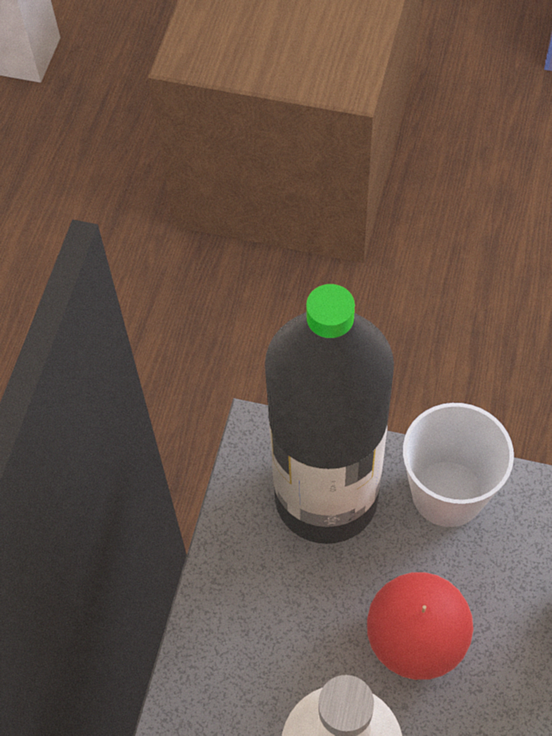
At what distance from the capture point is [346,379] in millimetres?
804

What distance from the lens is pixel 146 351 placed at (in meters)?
2.059

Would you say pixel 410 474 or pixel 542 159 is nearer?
pixel 410 474

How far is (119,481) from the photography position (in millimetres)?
1137

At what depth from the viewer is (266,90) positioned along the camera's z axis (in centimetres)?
181.0

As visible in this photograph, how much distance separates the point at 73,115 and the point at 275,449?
153.0cm

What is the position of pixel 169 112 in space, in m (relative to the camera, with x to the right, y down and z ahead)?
(-0.163, -0.391, 1.893)

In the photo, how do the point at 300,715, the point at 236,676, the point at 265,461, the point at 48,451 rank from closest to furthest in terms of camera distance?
the point at 300,715 → the point at 48,451 → the point at 236,676 → the point at 265,461

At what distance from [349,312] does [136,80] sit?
5.503 ft

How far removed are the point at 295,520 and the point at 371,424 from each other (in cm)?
18.4

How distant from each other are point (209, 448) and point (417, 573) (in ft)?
3.425

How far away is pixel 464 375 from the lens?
2.022 metres

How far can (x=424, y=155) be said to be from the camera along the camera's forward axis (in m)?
2.235

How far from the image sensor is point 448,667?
3.047 feet

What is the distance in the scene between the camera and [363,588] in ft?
3.305

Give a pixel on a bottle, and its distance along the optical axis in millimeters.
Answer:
[328, 417], 819 millimeters

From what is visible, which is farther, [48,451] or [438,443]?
[438,443]

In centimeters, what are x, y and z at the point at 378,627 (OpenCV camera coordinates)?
(7.7, 19.5, 93.1)
